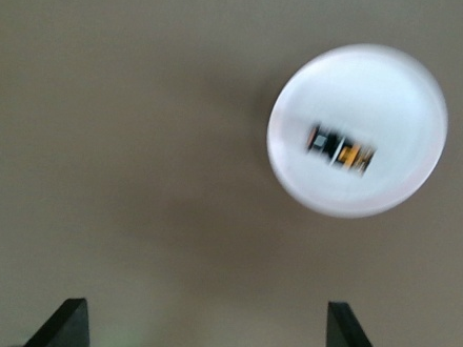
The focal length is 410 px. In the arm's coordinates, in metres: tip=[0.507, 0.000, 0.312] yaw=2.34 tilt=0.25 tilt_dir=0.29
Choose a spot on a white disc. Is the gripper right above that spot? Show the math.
White disc: pixel (369, 94)
Going straight down, the gripper lands at: (257, 124)
Error right in the image: about 0.119 m
Error up in the image: about 0.035 m
Image right, in the arm's axes = (cos(yaw), sin(yaw)) = (cos(2.34), sin(2.34)) = (-0.696, 0.718)
Image up, in the arm's axes = (-sin(yaw), cos(yaw)) = (-0.718, -0.696)
Move = error right * image right + error up * image up = 0.119 * (-0.696, 0.718) + 0.035 * (-0.718, -0.696) = (-0.108, 0.061) m
Goal = tip + move = (0.507, 0.000) + (-0.108, 0.061) = (0.399, 0.061) m
Length of the move = sqrt((-0.108)^2 + 0.061^2) = 0.124 m
Lined up (within 0.02 m)? 0.124 >= 0.02, so no
